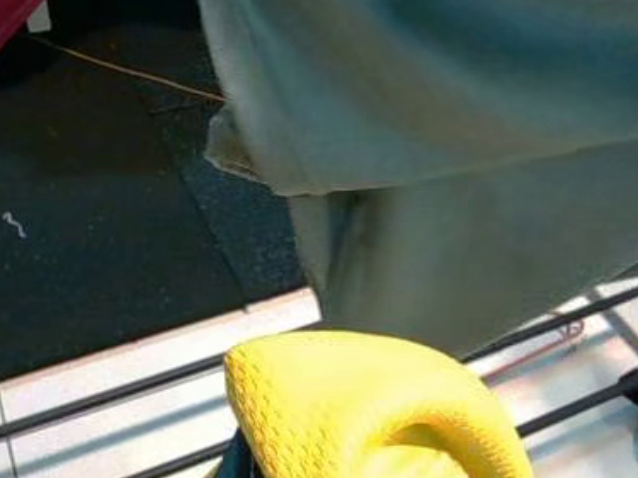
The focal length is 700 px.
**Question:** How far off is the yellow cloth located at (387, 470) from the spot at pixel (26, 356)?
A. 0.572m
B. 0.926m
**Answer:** B

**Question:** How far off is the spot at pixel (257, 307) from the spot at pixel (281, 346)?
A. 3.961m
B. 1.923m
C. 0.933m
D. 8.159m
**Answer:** C

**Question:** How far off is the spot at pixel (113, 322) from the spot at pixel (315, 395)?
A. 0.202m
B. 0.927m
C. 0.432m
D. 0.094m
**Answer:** B

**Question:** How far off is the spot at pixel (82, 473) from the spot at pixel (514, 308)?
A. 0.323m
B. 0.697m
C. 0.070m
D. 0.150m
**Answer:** B

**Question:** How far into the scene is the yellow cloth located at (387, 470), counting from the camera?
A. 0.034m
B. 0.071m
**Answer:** B

